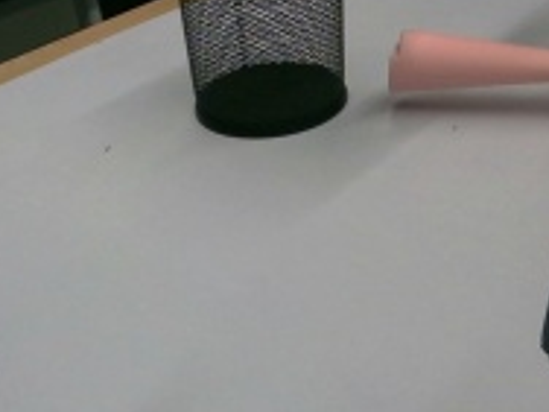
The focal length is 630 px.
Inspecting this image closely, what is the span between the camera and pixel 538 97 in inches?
13.06

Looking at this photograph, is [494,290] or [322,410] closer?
[322,410]

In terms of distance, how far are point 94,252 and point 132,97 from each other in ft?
0.516

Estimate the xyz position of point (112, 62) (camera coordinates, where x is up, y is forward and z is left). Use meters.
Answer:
(0.098, 0.437, 0.112)

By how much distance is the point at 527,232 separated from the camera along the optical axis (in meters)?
0.242

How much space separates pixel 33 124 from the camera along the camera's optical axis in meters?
0.367

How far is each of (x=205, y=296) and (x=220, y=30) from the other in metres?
0.138

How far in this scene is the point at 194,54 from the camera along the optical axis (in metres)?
0.320

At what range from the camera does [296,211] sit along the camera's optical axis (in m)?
0.266

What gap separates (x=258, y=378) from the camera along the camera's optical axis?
19.1 cm

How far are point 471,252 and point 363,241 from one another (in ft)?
0.127

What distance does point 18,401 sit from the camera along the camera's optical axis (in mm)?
188

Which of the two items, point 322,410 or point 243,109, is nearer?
point 322,410

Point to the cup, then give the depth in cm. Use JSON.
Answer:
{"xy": [261, 21], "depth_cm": 29.7}

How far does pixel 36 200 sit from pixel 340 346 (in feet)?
0.555

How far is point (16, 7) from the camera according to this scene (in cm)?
173.1

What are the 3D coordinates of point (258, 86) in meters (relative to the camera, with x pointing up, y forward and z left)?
(0.057, 0.312, 0.009)

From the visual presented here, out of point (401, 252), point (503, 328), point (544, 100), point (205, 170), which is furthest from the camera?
point (544, 100)
